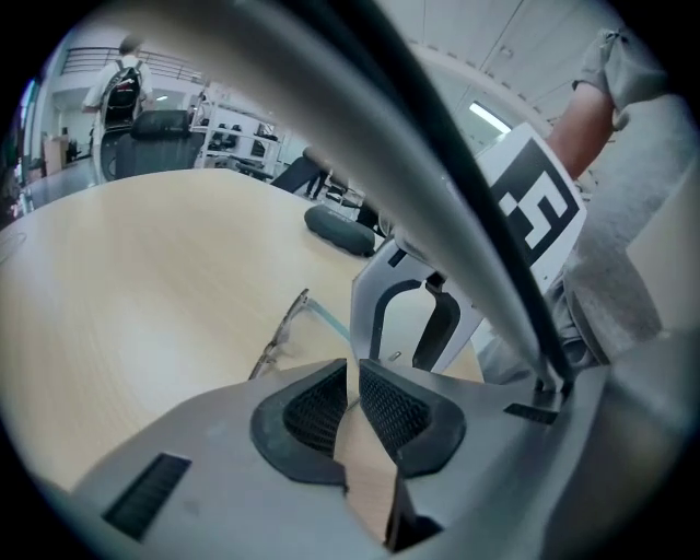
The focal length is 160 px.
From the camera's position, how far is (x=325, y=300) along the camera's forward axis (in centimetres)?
20.4

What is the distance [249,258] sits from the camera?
20.3 centimetres

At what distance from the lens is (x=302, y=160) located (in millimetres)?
1372

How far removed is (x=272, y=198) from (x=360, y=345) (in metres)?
0.487

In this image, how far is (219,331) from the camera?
115 millimetres

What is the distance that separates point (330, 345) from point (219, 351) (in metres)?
0.100

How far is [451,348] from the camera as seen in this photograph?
12.5 centimetres

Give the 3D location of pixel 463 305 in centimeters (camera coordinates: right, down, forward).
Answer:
(8.7, 2.2, 11.7)

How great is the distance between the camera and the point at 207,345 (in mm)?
101

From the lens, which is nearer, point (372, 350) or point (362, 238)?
point (372, 350)

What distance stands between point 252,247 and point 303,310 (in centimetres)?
13.5

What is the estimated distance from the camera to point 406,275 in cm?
12.2

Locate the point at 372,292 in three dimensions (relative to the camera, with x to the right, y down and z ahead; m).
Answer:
(0.014, 0.011, 0.129)

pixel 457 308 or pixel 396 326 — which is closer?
pixel 457 308

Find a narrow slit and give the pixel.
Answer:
(353, 399)

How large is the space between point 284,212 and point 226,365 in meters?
0.374

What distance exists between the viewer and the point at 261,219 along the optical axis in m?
0.306

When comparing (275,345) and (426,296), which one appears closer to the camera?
(275,345)
